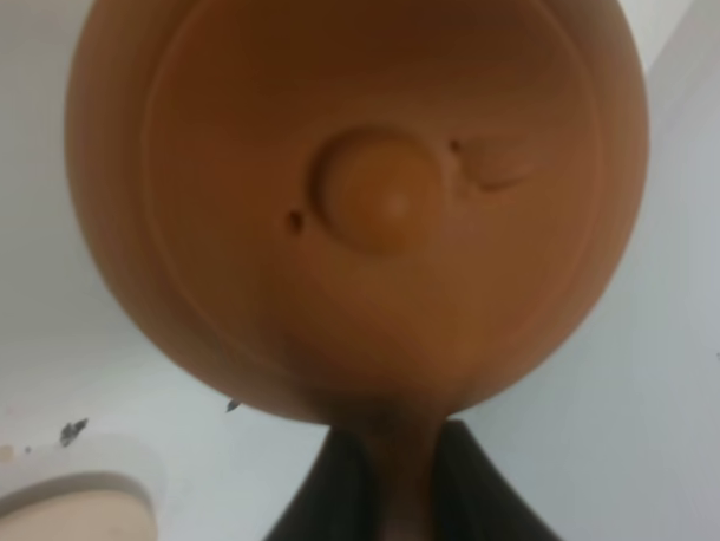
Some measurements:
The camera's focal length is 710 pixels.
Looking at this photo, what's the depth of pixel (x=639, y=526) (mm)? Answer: 426 millimetres
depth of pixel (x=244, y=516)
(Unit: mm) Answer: 357 millimetres
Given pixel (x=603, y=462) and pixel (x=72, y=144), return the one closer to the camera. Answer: pixel (x=72, y=144)
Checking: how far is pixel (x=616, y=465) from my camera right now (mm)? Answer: 432 millimetres
